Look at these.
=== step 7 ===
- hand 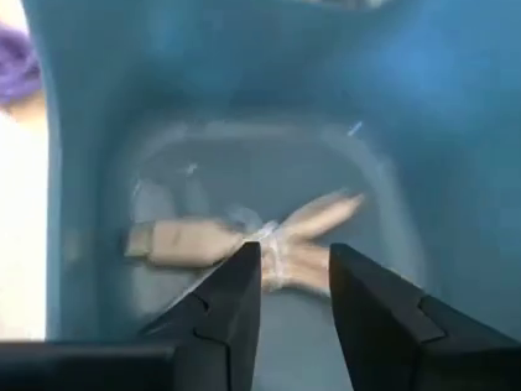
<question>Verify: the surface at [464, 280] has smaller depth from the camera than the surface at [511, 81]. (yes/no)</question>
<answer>no</answer>
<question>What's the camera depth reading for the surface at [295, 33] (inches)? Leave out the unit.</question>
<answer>6.5</answer>
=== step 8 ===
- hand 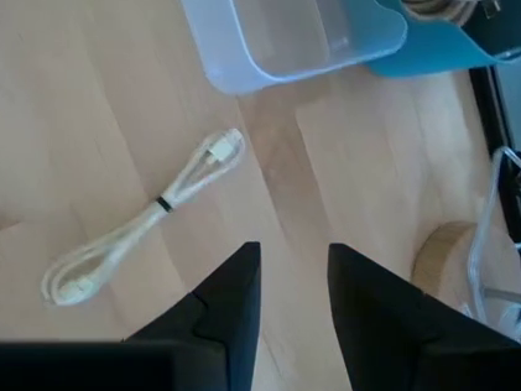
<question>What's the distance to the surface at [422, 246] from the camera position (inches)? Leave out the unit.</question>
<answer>16.4</answer>
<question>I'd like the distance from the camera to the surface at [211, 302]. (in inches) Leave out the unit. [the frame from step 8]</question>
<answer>2.8</answer>
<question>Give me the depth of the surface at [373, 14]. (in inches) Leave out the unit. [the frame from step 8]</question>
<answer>12.5</answer>
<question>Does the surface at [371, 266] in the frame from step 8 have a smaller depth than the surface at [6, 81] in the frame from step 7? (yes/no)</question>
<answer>yes</answer>
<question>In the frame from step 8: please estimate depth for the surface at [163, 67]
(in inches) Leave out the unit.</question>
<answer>11.5</answer>
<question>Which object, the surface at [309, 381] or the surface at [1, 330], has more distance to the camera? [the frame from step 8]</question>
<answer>surface at [309, 381]</answer>
